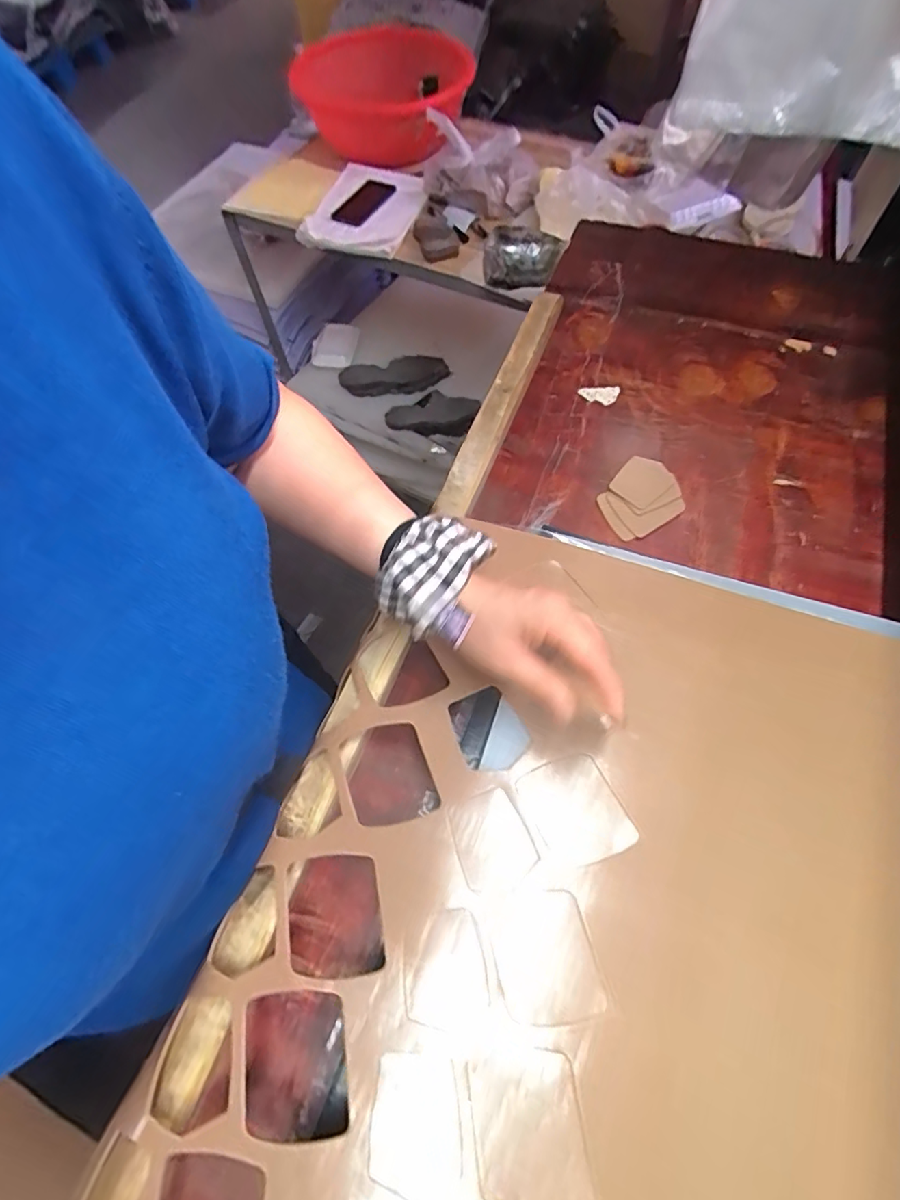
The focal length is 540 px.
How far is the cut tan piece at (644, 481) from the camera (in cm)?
54.3
